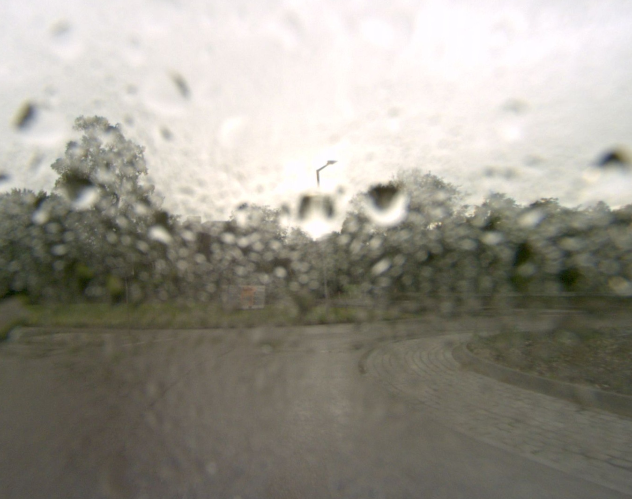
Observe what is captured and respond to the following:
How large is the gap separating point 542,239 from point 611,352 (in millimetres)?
35266

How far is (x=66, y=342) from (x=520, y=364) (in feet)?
43.6

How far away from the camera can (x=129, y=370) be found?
346 inches

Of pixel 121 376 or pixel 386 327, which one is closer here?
pixel 121 376

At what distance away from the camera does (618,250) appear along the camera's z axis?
115 feet

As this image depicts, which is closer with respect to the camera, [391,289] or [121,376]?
[121,376]

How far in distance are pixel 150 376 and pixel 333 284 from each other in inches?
2036

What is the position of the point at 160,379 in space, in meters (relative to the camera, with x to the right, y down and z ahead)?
(-3.11, 2.59, 7.89)

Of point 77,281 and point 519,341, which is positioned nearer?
point 519,341

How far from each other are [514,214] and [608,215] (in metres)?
10.7

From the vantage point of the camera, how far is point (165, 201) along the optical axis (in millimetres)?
50195

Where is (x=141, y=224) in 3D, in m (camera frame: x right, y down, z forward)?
(-23.92, -3.46, 54.95)

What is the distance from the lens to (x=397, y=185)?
56.4 meters

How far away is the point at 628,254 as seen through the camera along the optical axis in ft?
114

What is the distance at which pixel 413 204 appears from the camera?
172ft

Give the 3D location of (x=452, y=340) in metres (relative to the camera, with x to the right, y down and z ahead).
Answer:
(4.12, 2.91, 14.39)

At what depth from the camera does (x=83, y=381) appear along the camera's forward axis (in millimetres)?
7573

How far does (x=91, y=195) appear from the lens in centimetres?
4342

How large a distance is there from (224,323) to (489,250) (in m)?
33.7

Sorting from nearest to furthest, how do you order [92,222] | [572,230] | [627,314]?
[627,314] < [572,230] < [92,222]

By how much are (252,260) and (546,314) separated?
163ft

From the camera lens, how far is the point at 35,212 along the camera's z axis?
47495mm

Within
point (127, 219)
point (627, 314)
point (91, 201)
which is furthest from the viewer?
point (127, 219)
